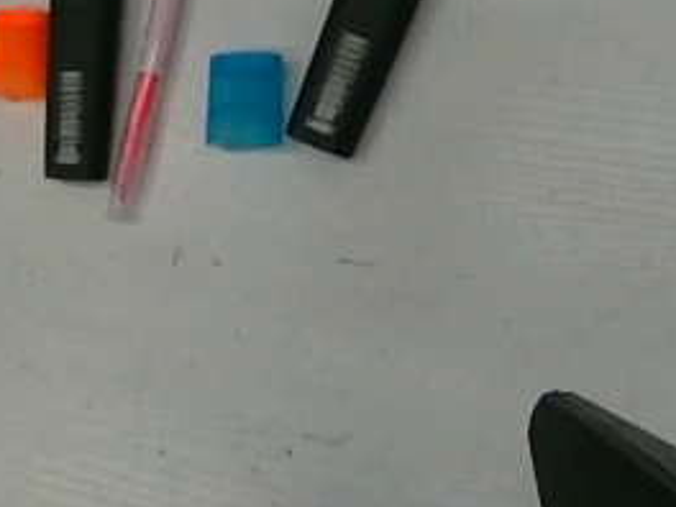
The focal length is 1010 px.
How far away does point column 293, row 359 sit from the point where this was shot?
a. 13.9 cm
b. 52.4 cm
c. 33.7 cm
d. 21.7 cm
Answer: c.
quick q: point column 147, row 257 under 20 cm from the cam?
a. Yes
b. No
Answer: b.
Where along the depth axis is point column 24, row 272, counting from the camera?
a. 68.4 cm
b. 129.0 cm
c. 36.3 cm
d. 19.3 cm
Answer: c.
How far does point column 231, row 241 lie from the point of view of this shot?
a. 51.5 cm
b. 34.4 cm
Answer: b.
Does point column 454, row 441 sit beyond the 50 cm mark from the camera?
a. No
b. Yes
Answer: a.
